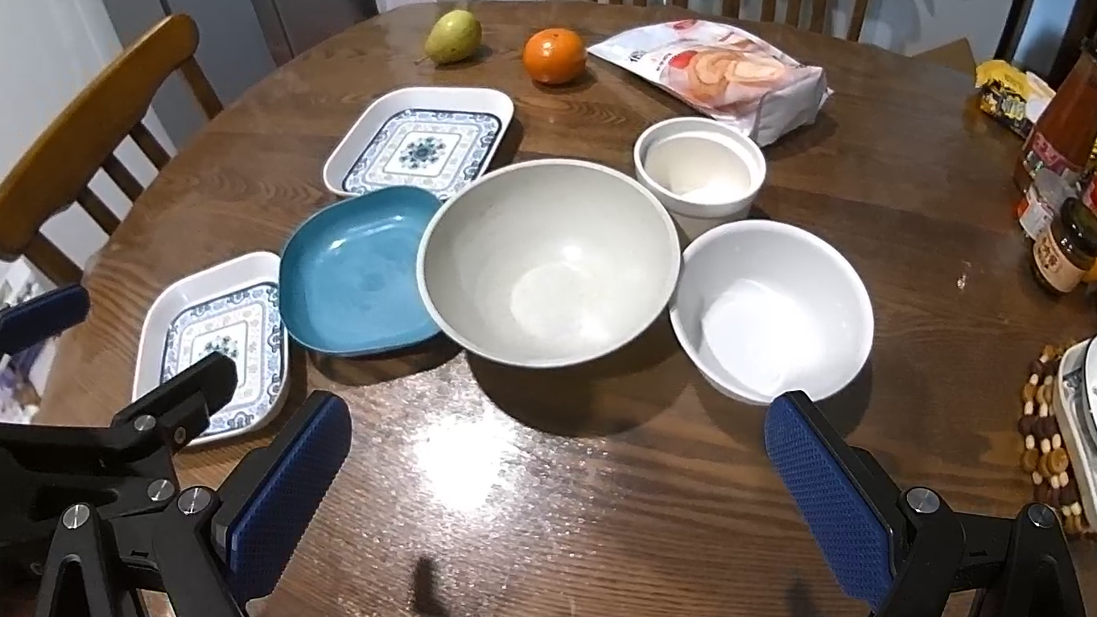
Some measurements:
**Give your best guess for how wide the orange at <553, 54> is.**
My estimate is 0.061 m.

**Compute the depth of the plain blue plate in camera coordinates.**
It's 0.330 m away.

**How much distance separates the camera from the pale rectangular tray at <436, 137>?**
It's 0.426 m away.

